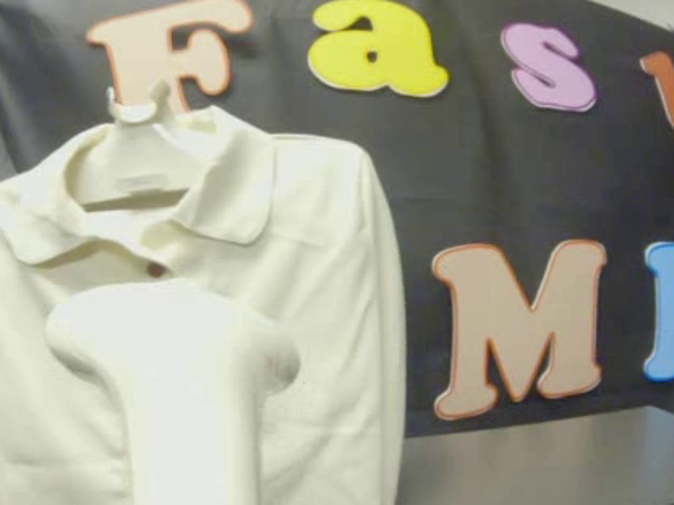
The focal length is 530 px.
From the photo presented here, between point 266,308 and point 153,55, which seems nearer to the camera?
point 266,308

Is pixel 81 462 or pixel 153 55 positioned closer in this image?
pixel 81 462

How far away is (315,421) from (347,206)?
0.216 meters

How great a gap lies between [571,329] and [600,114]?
516 millimetres

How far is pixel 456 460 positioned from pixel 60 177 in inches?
22.81

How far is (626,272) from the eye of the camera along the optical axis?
3.109ft

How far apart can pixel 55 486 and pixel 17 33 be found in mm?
896

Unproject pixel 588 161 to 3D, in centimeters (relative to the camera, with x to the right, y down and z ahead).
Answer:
(49.9, -23.7, 95.6)

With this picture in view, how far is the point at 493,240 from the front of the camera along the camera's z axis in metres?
0.894

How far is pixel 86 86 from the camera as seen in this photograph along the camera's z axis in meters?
0.790

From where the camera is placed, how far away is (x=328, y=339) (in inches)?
17.27

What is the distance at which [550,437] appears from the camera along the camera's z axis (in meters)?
0.671

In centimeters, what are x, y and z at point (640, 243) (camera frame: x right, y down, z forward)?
(62.2, -6.9, 96.2)

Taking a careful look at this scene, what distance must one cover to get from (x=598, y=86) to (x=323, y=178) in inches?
33.71

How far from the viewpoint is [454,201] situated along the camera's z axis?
887 mm

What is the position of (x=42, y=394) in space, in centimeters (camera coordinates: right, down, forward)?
(-25.8, 13.5, 39.9)

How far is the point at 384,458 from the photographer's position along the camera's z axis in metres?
0.442

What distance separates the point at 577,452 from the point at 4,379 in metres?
0.681

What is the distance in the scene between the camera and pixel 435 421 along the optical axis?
84.6cm

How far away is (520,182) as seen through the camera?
0.918 metres

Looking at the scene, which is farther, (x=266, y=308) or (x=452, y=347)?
(x=452, y=347)
